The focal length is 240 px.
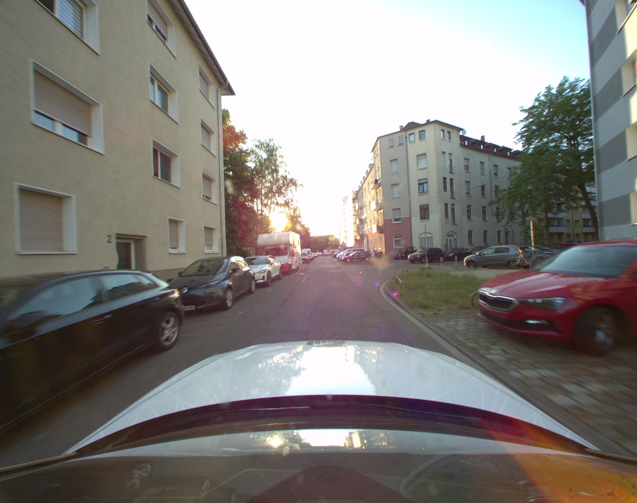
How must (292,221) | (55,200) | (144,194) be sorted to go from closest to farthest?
1. (55,200)
2. (144,194)
3. (292,221)

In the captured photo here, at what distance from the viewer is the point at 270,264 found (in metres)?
11.9

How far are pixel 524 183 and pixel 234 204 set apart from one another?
86.3 feet

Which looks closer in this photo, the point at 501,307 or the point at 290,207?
the point at 501,307

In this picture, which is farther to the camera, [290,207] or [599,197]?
[290,207]

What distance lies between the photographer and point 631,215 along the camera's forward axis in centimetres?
1043

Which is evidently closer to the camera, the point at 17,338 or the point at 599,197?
the point at 17,338

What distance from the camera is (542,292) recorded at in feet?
11.3

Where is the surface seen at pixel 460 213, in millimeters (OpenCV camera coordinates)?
(18849, -5015, 32597)

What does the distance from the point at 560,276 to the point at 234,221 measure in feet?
72.3

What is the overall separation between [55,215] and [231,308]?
17.2 feet

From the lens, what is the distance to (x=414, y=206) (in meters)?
32.3

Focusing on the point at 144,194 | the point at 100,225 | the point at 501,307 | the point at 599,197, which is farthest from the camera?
the point at 599,197

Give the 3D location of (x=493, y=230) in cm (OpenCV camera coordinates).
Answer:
(2599, -294, 3629)

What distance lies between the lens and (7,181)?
5231mm

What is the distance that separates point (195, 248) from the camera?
41.6ft

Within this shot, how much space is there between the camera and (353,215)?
60.3 meters

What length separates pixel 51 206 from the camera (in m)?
6.33

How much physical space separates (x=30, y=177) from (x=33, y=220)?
1047 mm

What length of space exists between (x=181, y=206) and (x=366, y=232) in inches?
1644

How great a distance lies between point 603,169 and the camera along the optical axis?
40.2ft

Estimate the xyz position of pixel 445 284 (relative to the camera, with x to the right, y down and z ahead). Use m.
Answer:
(4.15, 1.17, 8.11)

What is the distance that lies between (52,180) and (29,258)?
2.05m
